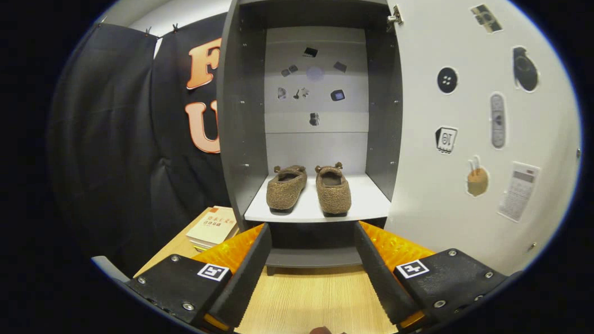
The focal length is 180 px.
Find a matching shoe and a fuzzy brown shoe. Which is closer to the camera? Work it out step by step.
Matching shoe: pixel (286, 185), depth ≈ 35.5 cm
Fuzzy brown shoe: pixel (331, 178), depth ≈ 42.5 cm
Depths: 35.5 < 42.5
Closer: matching shoe
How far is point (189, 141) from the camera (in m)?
0.786
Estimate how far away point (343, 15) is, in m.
0.392
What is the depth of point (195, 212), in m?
0.877
